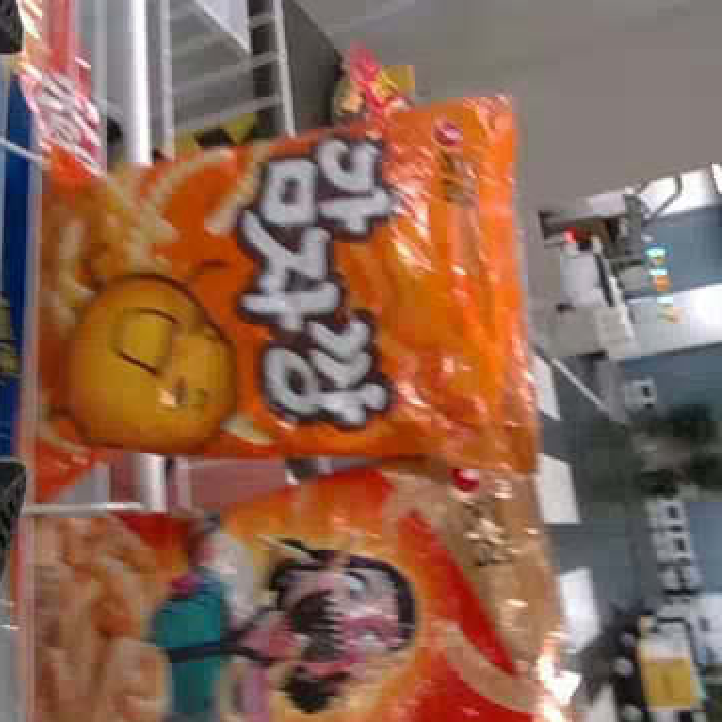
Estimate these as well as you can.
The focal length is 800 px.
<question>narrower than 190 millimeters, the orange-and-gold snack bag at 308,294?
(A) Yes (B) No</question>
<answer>A</answer>
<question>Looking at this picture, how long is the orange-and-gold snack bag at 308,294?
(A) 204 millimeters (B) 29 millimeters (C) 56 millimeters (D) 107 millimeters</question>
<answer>A</answer>
